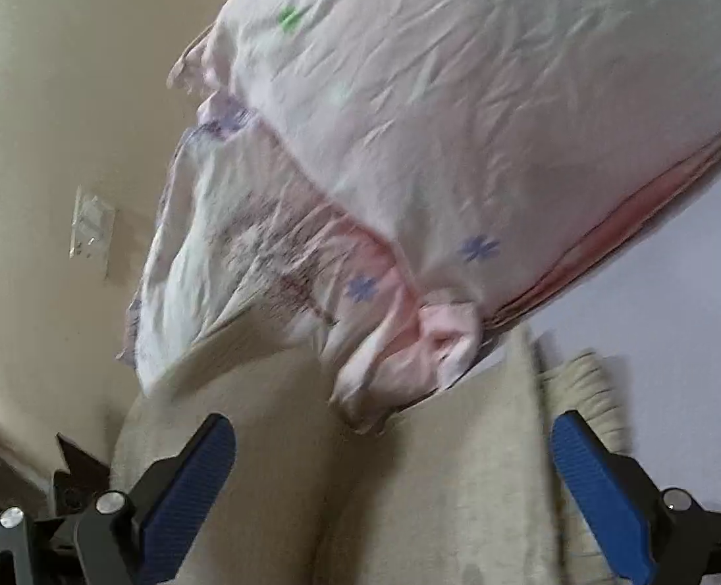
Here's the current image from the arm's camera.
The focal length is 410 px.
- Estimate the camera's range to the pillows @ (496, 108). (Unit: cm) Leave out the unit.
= 19.6
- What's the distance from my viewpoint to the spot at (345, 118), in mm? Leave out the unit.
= 246
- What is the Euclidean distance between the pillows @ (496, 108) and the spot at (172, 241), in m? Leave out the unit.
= 0.344
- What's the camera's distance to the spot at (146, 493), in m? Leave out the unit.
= 0.072
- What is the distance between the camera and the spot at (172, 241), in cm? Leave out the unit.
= 39.9
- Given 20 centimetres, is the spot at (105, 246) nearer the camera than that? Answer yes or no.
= no
